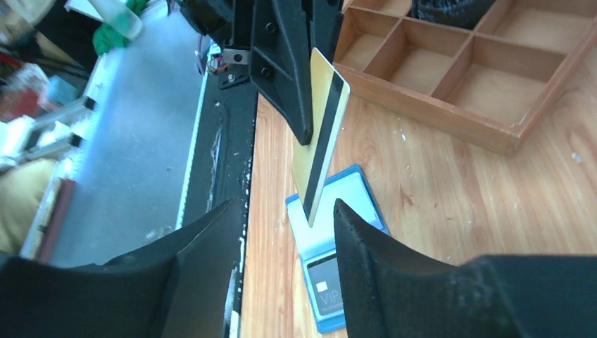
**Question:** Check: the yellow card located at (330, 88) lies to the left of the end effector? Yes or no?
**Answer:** No

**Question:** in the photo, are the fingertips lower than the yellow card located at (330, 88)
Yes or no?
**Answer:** Yes

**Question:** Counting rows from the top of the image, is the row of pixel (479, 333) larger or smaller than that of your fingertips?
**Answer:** Larger

